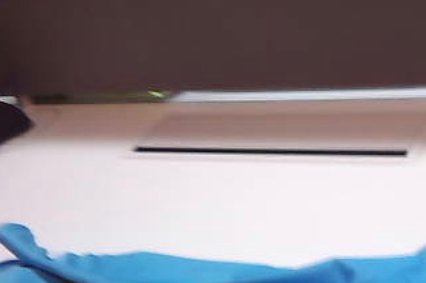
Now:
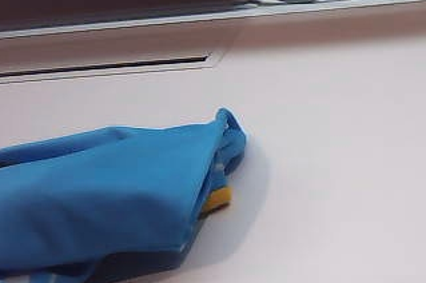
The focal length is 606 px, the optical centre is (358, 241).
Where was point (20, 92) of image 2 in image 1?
[249, 175]
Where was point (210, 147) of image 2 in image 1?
out of view
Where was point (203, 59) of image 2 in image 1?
[403, 152]
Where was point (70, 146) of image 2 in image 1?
[303, 278]
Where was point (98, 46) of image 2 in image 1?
[310, 123]
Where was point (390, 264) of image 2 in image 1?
out of view
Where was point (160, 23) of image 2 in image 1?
[364, 98]
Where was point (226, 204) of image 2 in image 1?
out of view
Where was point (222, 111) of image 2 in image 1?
out of view
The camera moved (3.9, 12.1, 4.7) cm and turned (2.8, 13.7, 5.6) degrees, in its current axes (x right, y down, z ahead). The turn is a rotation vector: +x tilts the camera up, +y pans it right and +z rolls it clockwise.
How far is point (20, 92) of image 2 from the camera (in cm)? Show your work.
Match in image 1: (249, 175)
Lens distortion: small
Corrected for the turn = (249, 175) rotated by (-2.8, -13.7, -5.6) degrees = (85, 220)
Disparity in y = 220 - 92 = 128 px
Pixels from centre = 220 - 241 = -21 px
Depth = (focal length * move down - pixels from centre * move ahead) / disparity = (606 * 12.1 - (-21) * 4.7) / 128 = (7332.6 - (-98.7)) / 128 = 7431.3 / 128 = 58.1 cm
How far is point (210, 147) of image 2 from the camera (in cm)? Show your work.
Match in image 1: out of view, so can't triangulate
Depth by eye ~ 36.2 cm
